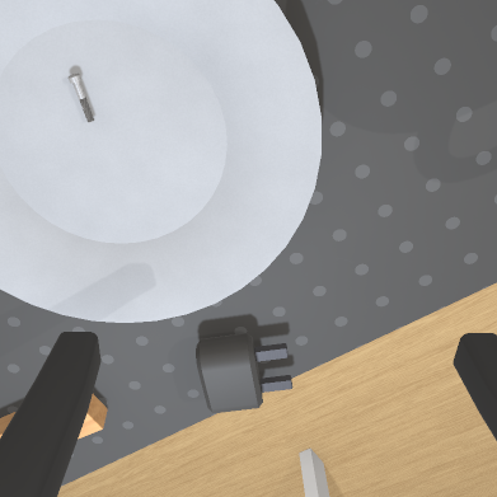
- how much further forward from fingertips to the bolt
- 109 millimeters
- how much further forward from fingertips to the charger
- 95 millimeters
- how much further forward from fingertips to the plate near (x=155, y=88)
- 112 millimeters
